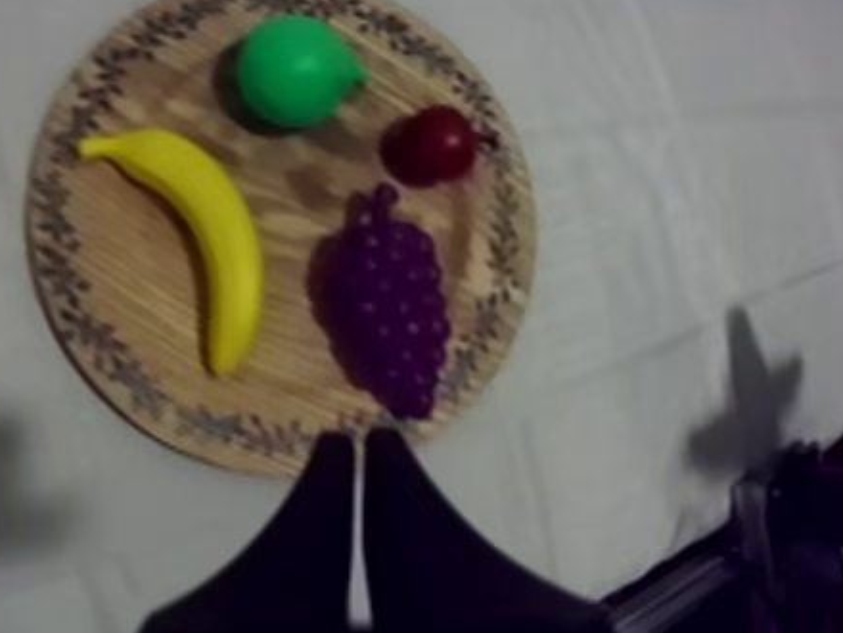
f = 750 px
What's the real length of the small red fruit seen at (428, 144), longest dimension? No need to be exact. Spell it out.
six centimetres
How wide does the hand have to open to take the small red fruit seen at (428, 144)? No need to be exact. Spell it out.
four centimetres
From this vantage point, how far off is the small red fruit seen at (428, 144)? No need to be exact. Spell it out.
forty-five centimetres
